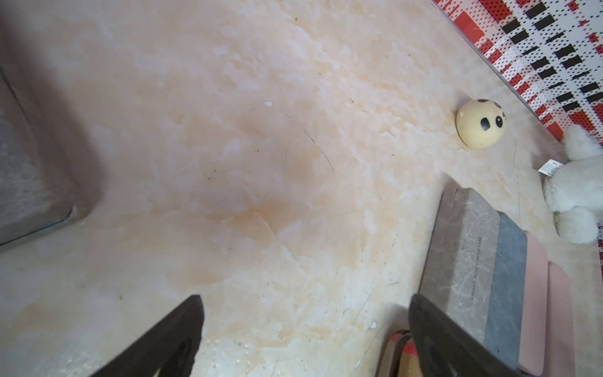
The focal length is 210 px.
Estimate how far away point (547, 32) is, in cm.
38.7
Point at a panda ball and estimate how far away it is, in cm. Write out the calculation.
Position in the image: (480, 115)
Edges: (469, 101), (492, 144)
Apparent span = √((492 - 469)² + (144 - 101)²) = 49 px
Physical span ≈ 6.6 cm
Depth = focal length × physical span / apparent span = 210 × 6.6 / 49 = 28.3 cm
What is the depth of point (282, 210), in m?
0.18
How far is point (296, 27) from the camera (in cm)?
22.3
